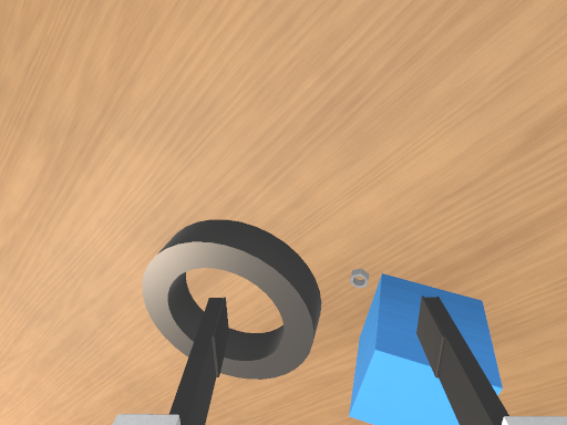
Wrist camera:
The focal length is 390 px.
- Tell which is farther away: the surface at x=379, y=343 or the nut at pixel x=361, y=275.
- Probably the nut at pixel x=361, y=275.
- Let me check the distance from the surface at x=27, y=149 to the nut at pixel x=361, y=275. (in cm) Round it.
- Estimated: 22 centimeters.
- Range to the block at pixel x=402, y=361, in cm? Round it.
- Looks like 17 centimeters.
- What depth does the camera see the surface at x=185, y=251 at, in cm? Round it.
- 22 centimeters or so.
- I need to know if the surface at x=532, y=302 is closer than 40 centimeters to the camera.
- yes
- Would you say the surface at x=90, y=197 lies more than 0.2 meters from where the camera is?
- yes
